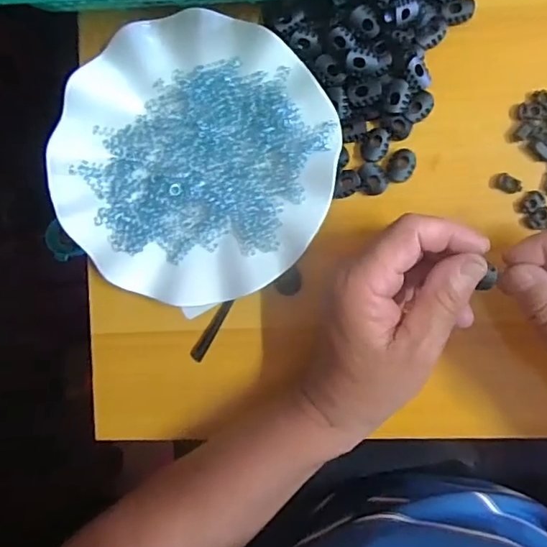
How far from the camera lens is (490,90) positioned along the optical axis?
31.7cm

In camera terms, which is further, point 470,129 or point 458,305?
point 470,129

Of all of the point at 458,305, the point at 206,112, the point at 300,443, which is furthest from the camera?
the point at 206,112

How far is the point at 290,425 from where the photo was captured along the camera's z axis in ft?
0.990

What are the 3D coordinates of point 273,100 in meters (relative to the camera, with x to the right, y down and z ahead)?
(0.000, -0.111, 0.325)

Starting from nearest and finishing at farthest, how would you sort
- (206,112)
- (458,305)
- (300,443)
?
(458,305), (300,443), (206,112)

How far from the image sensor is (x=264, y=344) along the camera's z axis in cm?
35.9

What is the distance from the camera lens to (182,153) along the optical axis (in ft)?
1.126

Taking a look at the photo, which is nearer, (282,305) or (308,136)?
(308,136)

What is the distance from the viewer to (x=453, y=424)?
1.149 feet

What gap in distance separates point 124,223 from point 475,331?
24.2cm

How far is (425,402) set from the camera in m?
0.353

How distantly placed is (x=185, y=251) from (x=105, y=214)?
5.8 cm

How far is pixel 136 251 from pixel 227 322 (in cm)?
7.7

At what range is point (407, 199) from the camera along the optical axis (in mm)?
333

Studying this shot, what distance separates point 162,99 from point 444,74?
18.7cm

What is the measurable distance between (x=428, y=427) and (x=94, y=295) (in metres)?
0.244

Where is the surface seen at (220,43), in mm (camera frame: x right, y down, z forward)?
(-34, -149, 330)

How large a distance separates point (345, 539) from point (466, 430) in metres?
0.103

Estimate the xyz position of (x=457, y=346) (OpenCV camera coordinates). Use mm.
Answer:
(122, 48, 343)

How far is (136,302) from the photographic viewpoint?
368 mm

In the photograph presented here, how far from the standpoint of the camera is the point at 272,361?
0.357 meters
